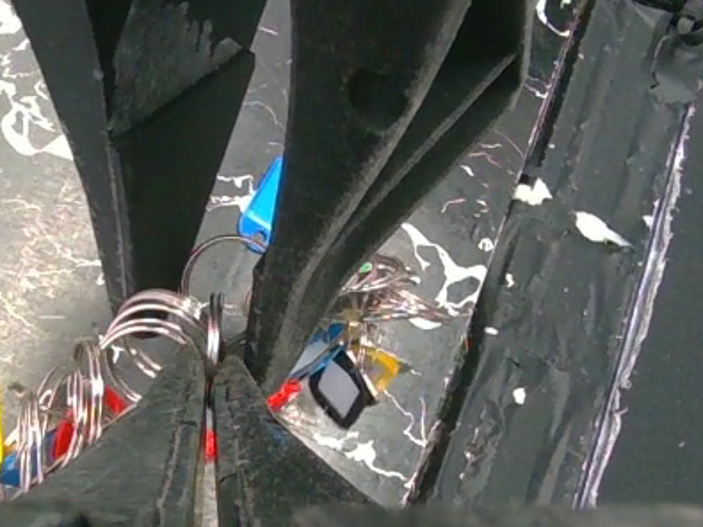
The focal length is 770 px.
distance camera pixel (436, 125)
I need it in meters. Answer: That's 0.133 m.
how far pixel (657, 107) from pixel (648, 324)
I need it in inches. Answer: ~4.5 in
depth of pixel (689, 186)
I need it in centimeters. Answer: Around 40.3 cm.
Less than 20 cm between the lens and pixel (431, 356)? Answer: Nope
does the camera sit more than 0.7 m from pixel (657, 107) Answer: Nope
